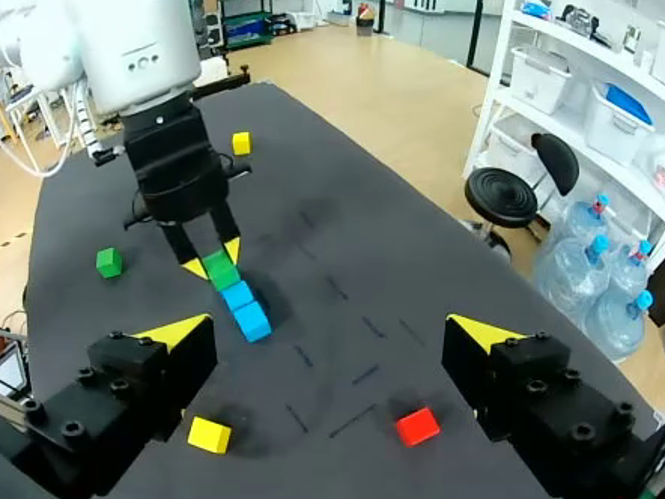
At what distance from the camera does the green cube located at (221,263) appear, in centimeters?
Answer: 33.3 centimeters
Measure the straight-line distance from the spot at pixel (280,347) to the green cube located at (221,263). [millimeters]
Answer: 113 millimeters
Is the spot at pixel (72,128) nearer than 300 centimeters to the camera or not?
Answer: yep
